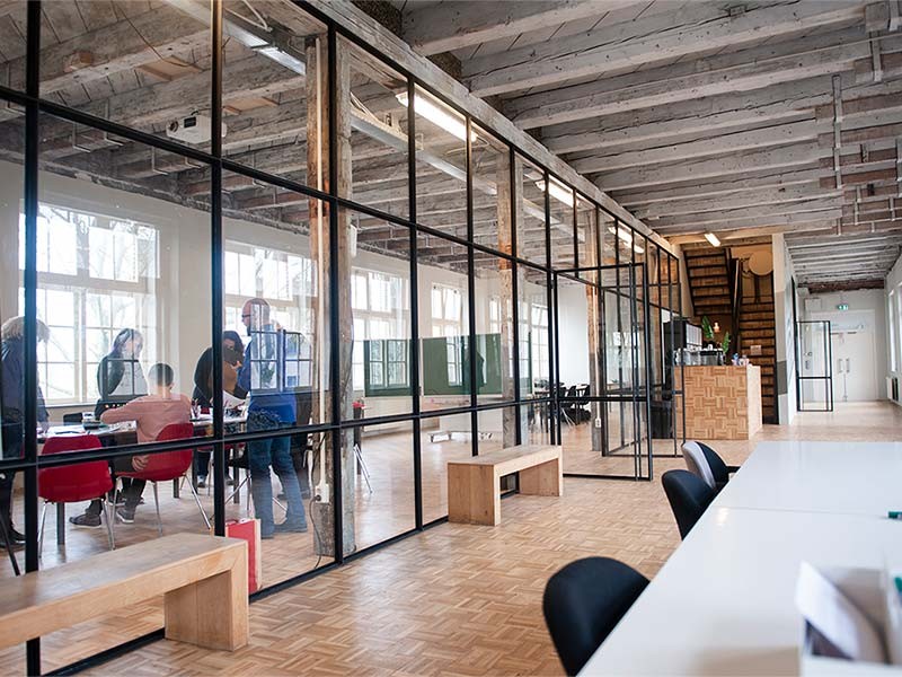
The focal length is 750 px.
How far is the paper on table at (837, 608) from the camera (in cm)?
123.1
